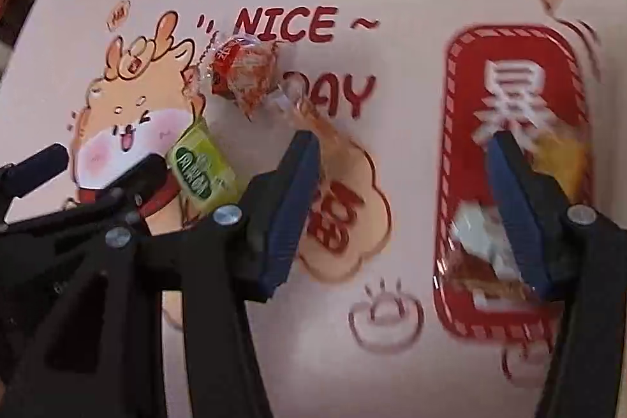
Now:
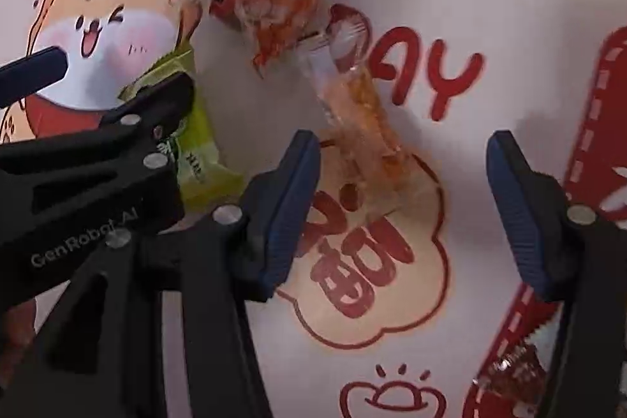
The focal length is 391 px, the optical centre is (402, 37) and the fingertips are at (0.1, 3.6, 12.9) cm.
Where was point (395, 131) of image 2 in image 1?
[335, 131]
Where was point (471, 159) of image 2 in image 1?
[382, 134]
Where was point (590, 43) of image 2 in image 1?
[439, 48]
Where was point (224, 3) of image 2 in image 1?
[221, 84]
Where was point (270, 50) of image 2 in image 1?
[252, 104]
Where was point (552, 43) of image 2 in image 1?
[414, 56]
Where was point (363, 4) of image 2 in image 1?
[300, 67]
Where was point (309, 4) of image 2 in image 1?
[269, 73]
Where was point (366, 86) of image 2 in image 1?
[309, 107]
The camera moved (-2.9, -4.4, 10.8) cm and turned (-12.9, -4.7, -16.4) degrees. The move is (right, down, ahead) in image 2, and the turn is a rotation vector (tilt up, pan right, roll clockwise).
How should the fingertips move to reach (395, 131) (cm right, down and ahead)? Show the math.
In image 1: (335, 131)
Lens distortion: small
Without the rotation = (335, 131) rotated by (12.9, 4.7, 16.4) degrees = (358, 24)
Shift in y = 24 − 131 = -107 px
Pixels from centre = 24 − 37 = -13 px
Depth = (focal length × move down − pixels from centre × move ahead) ÷ shift = (391 × (-4.4) − (-13) × 10.8) ÷ (-107) = (-1720.4 − (-140.4)) ÷ (-107) = -1580 ÷ (-107) = 14.8 cm
Right of the camera = (x − centre x) × depth ÷ focal length = (395 − 402) × 14.8 ÷ 391 = -0.3 cm
Down from the camera = (y − centre y) × depth ÷ focal length = (131 − 37) × 14.8 ÷ 391 = 3.6 cm
Offset = (right, down, depth) − fingertips = (-0.3, 3.6, 14.8) − (0.1, 3.6, 12.9) = (-0.4, 0.0, 1.9) cm
Would the fingertips close on that exact spot? no
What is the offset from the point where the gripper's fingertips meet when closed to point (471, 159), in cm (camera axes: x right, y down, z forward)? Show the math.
In image 1: (382, 134)
Lens distortion: small
Without the rotation = (382, 134) rotated by (12.9, 4.7, 16.4) degrees = (400, 40)
Shift in y = 40 − 159 = -119 px
Pixels from centre = 40 − 37 = 3 px
Depth = (focal length × move down − pixels from centre × move ahead) ÷ shift = (391 × (-4.4) − 3 × 10.8) ÷ (-119) = (-1720.4 − 32.4) ÷ (-119) = -1752.8 ÷ (-119) = 14.7 cm
Right of the camera ≈ 2.7 cm
Down from the camera ≈ 4.8 cm
Offset = (right, down, depth) − fingertips = (2.7, 4.8, 14.7) − (0.1, 3.6, 12.9) = (2.6, 1.2, 1.8) cm
Would the fingertips close on that exact spot? maybe
